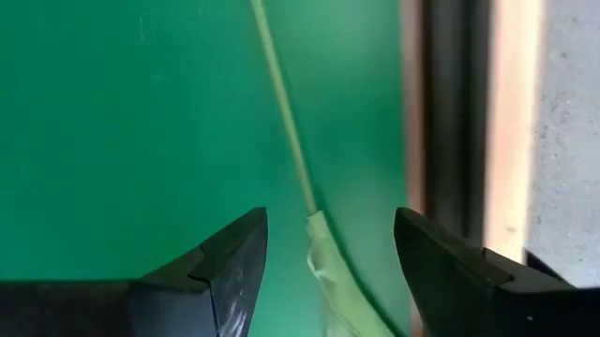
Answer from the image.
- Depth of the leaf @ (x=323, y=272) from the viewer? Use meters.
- Roughly 0.147 meters from the viewpoint.
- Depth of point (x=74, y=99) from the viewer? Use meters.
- Roughly 0.149 meters from the viewpoint.
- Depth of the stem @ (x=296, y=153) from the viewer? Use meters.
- Roughly 0.138 meters from the viewpoint.
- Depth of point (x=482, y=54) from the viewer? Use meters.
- Roughly 0.105 meters from the viewpoint.
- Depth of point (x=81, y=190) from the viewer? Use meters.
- Roughly 0.160 meters from the viewpoint.
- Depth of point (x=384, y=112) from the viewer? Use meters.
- Roughly 0.128 meters from the viewpoint.
